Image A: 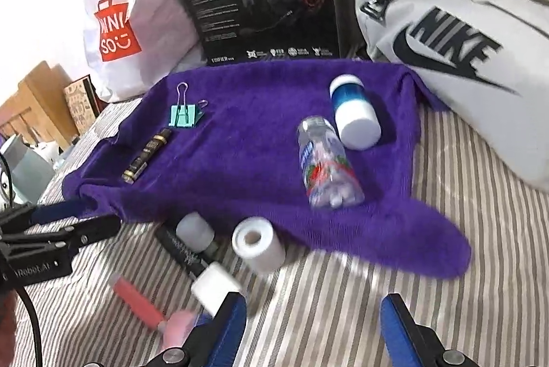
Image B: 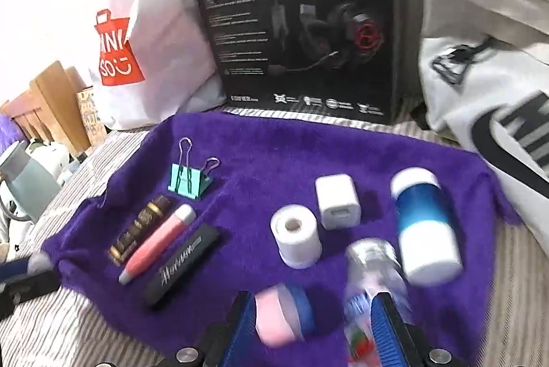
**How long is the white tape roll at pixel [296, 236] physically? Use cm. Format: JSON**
{"value_cm": 4.4}

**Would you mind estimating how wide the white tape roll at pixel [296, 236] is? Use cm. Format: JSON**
{"value_cm": 2.7}

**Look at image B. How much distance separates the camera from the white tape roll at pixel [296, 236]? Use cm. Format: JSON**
{"value_cm": 18.3}

